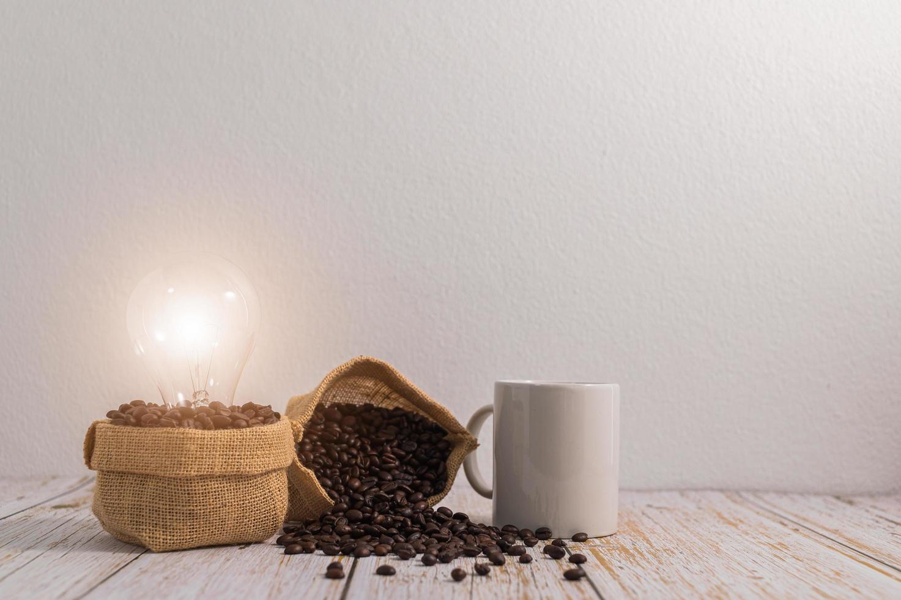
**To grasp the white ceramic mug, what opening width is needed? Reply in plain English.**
The true width of the white ceramic mug is 9.7cm.

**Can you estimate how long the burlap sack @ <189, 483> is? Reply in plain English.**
The maximum extent of the burlap sack @ <189, 483> is roughly 10.9cm.

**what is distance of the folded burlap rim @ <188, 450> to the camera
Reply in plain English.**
Relative to the camera, the folded burlap rim @ <188, 450> sits at a depth of 59.3cm.

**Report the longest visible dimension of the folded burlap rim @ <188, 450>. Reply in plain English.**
At its longest, the folded burlap rim @ <188, 450> measures roughly 12.1cm.

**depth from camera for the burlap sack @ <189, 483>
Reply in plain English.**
Seen from the camera, the burlap sack @ <189, 483> lies at a depth of 59.5cm.

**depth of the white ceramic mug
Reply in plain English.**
The z-distance from the camera to the white ceramic mug is 64.6cm.

